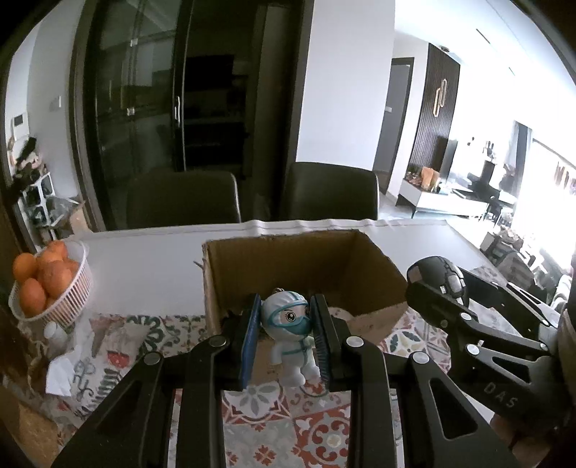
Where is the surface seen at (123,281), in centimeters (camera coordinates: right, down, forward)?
(-34.7, 7.9, 37.7)

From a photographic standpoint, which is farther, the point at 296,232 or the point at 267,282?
the point at 296,232

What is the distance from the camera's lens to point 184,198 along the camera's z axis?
58.6 cm

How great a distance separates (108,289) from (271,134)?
1.399 meters

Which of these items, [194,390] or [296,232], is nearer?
[194,390]

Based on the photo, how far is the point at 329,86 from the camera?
3.527ft

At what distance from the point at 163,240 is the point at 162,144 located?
1045mm

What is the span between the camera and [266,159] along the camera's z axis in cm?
152.7

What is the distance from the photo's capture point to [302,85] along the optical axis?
3.427 feet

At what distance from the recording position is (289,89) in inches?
44.08

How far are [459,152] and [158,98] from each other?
3612 mm

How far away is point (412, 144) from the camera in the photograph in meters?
2.214

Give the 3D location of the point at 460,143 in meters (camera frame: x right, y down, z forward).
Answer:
(2.532, -1.461, 2.194)

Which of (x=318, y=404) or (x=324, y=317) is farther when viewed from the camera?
(x=318, y=404)

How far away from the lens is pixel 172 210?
0.583 metres

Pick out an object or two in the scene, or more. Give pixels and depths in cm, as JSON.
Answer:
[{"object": "small white figurine", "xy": [291, 334], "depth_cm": 10.2}, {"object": "open cardboard box", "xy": [252, 266], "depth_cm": 31.2}, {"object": "puck", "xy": [437, 275], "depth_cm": 12.2}]

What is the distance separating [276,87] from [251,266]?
4.604ft

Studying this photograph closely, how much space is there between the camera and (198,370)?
6.1cm
